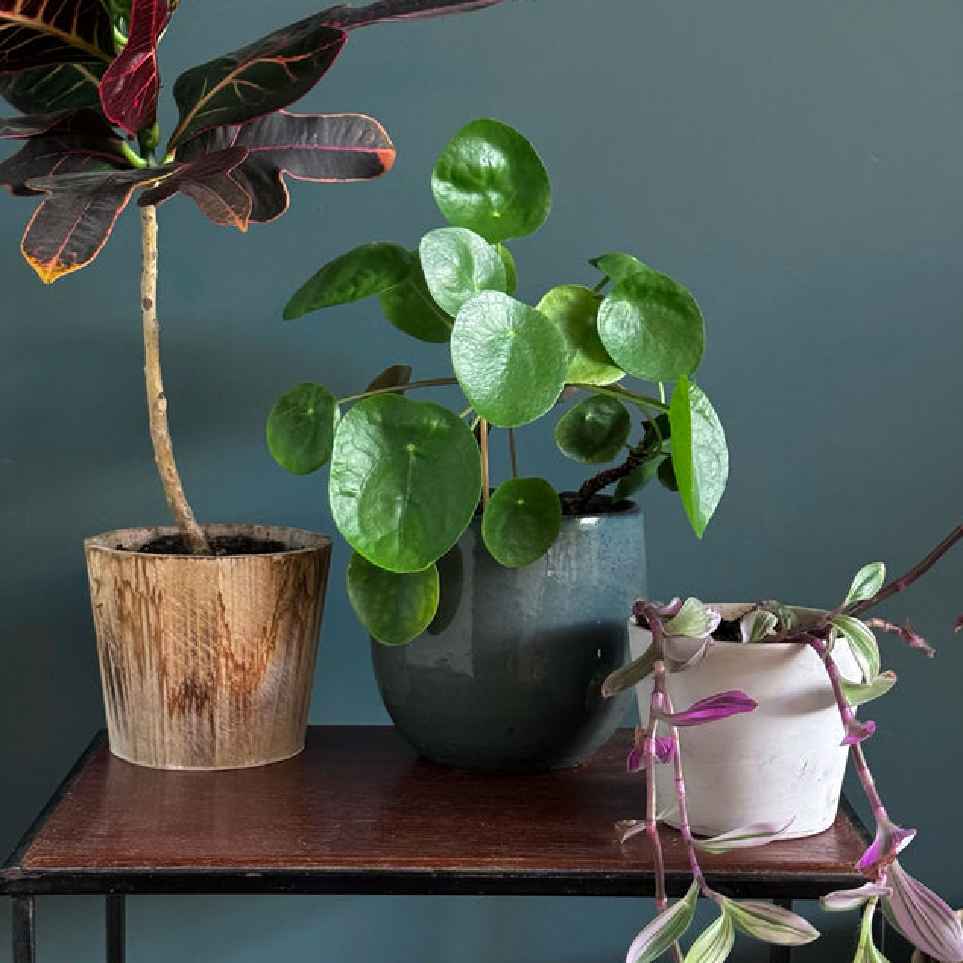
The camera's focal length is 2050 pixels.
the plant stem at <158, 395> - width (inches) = 0.4
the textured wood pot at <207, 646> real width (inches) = 5.4
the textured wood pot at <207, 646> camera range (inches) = 47.2
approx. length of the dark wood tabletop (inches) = 17.9
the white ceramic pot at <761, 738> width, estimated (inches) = 5.2
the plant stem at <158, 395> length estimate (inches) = 8.2
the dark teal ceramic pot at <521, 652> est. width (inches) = 7.2
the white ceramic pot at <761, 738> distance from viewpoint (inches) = 43.1
